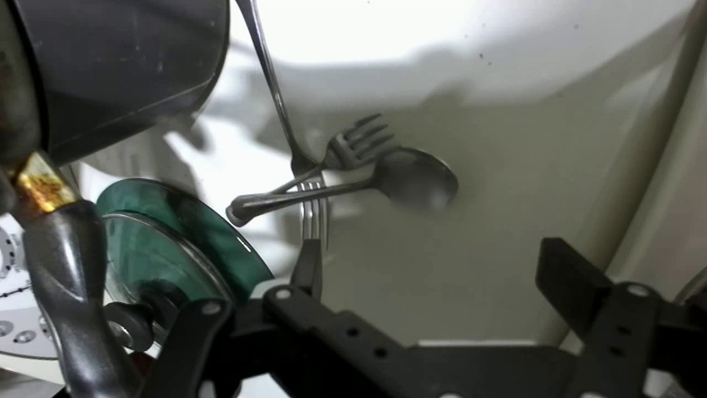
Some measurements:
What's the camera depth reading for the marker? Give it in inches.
No marker in view, so I can't say.
